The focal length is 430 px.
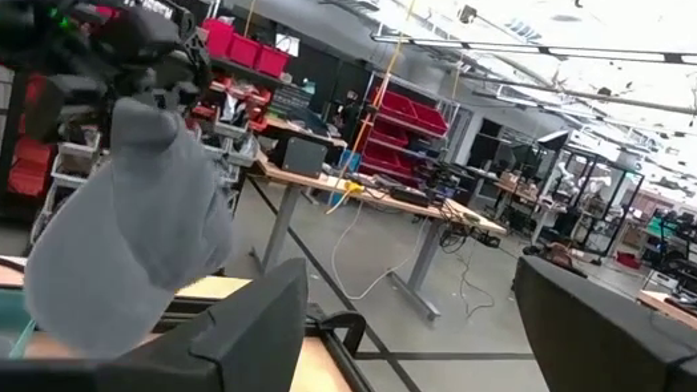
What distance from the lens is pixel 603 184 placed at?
5.454 m

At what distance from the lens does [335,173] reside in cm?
270.4

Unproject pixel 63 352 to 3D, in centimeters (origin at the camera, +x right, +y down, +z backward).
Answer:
(-34.5, 19.0, -52.8)

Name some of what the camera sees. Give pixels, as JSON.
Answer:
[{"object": "held hat", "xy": [140, 230]}]

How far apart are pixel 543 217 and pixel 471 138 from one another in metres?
1.430

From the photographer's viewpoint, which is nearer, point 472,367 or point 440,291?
point 472,367

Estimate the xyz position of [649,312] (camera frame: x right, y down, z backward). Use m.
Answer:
(0.052, 0.020, -0.070)

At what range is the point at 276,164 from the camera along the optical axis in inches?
93.33

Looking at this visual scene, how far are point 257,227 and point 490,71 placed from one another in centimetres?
388.8

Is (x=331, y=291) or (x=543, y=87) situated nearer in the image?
(x=331, y=291)

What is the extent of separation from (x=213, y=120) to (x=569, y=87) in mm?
4936

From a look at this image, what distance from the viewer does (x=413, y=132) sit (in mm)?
5434

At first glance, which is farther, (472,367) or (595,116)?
(595,116)

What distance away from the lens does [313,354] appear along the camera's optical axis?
683 millimetres

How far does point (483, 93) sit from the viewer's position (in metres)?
5.734

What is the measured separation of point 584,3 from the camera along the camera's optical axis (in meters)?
4.233

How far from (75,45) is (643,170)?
6327mm

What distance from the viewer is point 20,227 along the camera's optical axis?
2.337 meters
